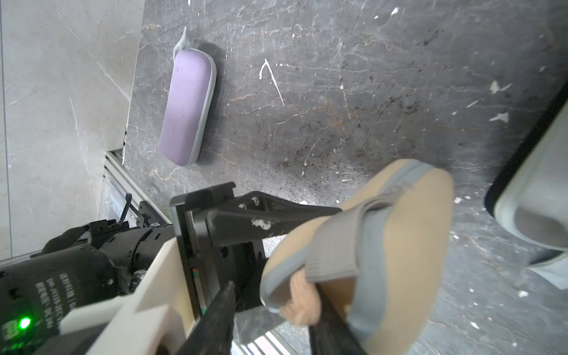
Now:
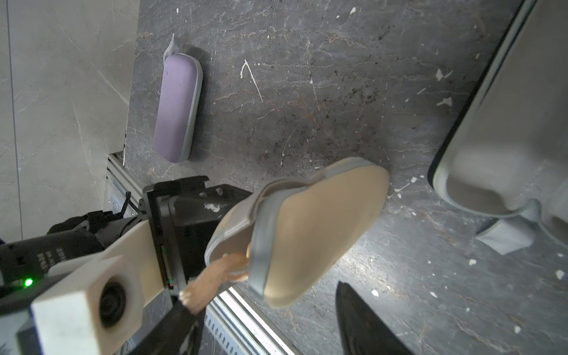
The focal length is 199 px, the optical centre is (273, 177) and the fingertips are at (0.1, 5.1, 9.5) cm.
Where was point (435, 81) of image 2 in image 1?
[490, 94]
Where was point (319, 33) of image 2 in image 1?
[353, 34]
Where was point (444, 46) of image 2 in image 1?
[502, 55]
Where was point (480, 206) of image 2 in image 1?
[542, 236]
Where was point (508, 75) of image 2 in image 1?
out of view
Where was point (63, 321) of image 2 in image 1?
out of view
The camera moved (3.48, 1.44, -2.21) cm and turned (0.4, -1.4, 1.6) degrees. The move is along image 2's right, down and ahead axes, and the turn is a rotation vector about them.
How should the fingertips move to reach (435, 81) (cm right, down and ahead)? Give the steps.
In image 1: (490, 94)
Lens distortion: small
Corrected for the turn = (490, 94) rotated by (-0.4, 1.4, -1.6) degrees = (498, 87)
Disparity in x = 498 - 435 = 63 px
Pixels from centre = 498 - 273 = 225 px
Depth = (focal length · move right - pixels from centre · move ahead) / disparity = (199 · 3.48 - 225 · (-2.21)) / 63 = (692.52 - (-497.25)) / 63 = 1189.77 / 63 = 18.9 cm
Right of the camera ≈ 15.5 cm
Down from the camera ≈ -8.6 cm
From the fingertips = (right, down, depth) - fingertips = (15.5, -8.6, 18.9) - (0.1, 5.1, 9.5) = (15.4, -13.7, 9.4) cm
If I closed now, would that point be between the fingertips? no
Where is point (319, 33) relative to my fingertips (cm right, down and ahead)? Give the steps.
In image 1: (353, 34)
Lens distortion: small
Corrected for the turn = (353, 34) rotated by (-0.4, 1.4, -1.6) degrees = (354, 32)
Disparity in x = 354 - 319 = 35 px
Pixels from centre = 354 - 273 = 81 px
Depth = (focal length · move right - pixels from centre · move ahead) / disparity = (199 · 3.48 - 81 · (-2.21)) / 35 = (692.52 - (-179.01)) / 35 = 871.53 / 35 = 24.9 cm
Right of the camera ≈ 5.8 cm
Down from the camera ≈ -16.9 cm
From the fingertips = (right, down, depth) - fingertips = (5.8, -16.9, 24.9) - (0.1, 5.1, 9.5) = (5.7, -22.0, 15.4) cm
If I closed now, would that point be between the fingertips? no
